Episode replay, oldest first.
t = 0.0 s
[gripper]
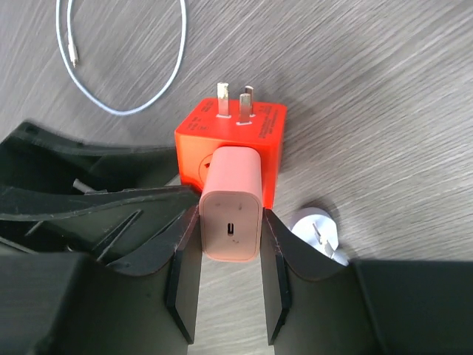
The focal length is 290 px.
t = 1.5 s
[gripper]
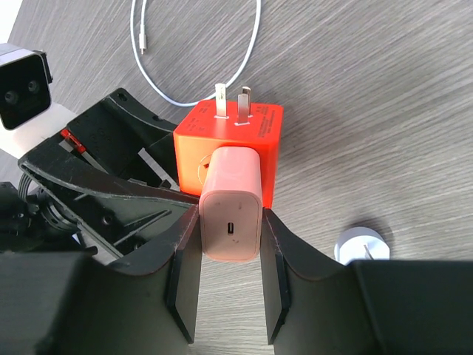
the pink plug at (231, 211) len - 5.7cm
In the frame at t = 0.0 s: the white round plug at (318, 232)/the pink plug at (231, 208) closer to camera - the pink plug
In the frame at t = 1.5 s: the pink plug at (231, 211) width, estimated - 2.8cm
